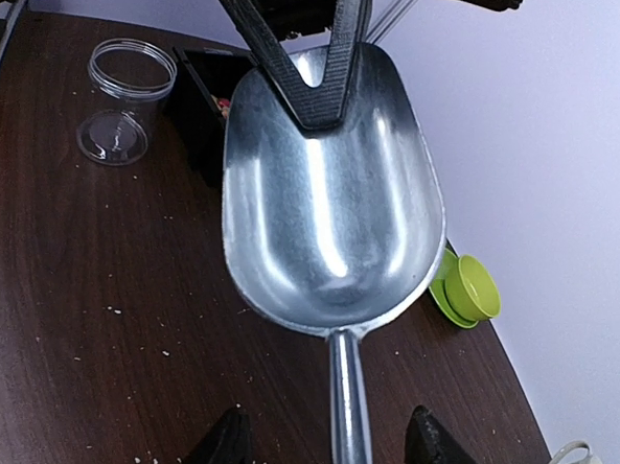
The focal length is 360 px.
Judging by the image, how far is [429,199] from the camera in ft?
0.311

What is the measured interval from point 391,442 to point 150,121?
447 mm

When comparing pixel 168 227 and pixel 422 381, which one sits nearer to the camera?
pixel 168 227

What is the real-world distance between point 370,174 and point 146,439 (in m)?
0.235

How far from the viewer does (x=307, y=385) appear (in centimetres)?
31.0

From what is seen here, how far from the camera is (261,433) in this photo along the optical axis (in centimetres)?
25.8

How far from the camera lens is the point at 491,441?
40.3 centimetres

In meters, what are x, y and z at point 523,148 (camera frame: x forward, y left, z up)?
(0.547, -0.383, 0.151)

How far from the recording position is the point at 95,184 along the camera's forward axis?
0.961 feet

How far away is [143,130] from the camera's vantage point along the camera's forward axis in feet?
1.189

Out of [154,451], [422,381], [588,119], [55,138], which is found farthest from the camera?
[588,119]

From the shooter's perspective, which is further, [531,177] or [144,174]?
[531,177]

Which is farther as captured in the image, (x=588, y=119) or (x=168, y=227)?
(x=588, y=119)

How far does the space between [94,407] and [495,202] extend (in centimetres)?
66.0

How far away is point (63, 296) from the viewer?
0.225 m

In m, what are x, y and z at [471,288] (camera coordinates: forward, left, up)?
(0.546, -0.269, -0.095)

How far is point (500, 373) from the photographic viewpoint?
50.8cm

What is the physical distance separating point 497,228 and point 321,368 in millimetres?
448

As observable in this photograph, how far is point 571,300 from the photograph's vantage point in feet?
1.602

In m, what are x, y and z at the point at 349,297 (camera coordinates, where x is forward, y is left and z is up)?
(0.102, -0.012, -0.019)

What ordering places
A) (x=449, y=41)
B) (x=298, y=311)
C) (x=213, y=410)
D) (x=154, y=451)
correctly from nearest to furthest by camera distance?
(x=298, y=311) < (x=154, y=451) < (x=213, y=410) < (x=449, y=41)

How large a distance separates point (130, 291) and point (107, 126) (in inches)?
7.31

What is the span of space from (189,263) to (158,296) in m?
0.047
